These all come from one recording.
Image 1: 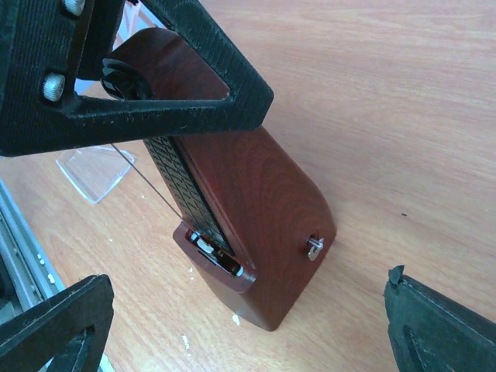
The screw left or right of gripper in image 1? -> Left
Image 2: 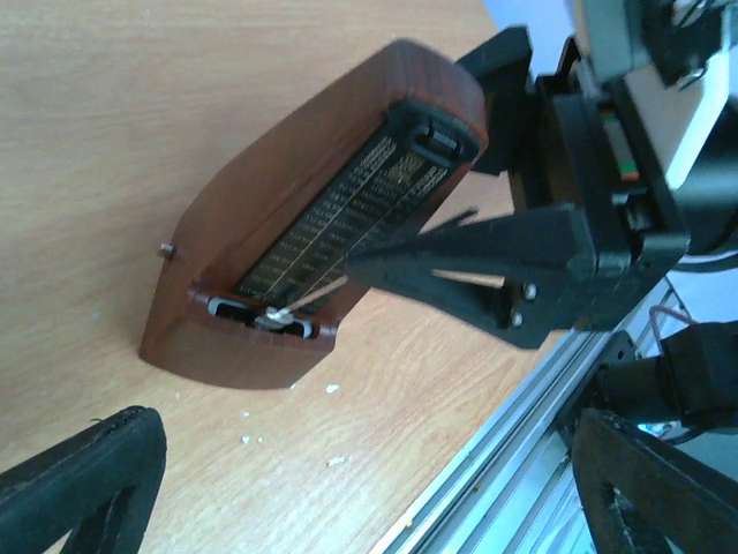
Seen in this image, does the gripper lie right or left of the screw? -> Left
